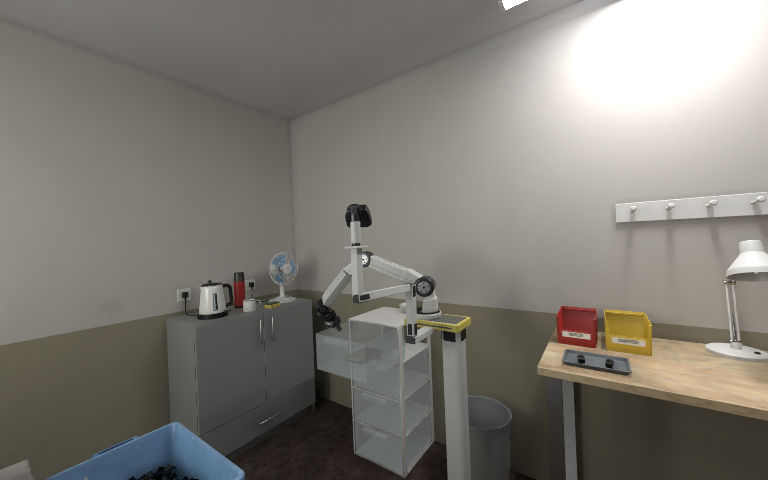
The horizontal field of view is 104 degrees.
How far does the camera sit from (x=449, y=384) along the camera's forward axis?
130.9 centimetres

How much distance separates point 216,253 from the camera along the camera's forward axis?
2.293m

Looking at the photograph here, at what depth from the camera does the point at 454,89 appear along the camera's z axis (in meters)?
1.939

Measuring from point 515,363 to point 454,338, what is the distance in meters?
0.726

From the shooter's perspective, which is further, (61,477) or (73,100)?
(73,100)

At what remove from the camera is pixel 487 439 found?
1519 mm

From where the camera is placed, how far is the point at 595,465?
154.9cm

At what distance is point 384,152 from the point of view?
7.432ft

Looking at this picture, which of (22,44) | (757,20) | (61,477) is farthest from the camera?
(22,44)

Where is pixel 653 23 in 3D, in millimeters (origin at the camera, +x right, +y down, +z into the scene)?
(1227, -986, 1384)

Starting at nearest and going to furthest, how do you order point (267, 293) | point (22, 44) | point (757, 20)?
point (757, 20) < point (22, 44) < point (267, 293)

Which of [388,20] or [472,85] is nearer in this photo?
[388,20]

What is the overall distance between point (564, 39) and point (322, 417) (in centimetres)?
295.2

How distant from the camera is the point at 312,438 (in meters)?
2.150

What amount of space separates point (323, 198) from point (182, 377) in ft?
5.276

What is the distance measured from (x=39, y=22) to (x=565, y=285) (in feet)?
9.892

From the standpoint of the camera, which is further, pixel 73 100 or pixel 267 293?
pixel 267 293

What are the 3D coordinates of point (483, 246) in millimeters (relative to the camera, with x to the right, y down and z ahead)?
(607, 40, 1854)

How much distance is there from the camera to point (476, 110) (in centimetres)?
186.0

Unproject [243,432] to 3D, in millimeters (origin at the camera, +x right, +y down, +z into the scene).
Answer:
(-918, 1257, 1985)

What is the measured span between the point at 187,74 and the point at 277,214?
1.181 metres

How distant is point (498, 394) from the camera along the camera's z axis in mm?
1822

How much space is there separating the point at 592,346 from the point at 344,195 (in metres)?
1.902
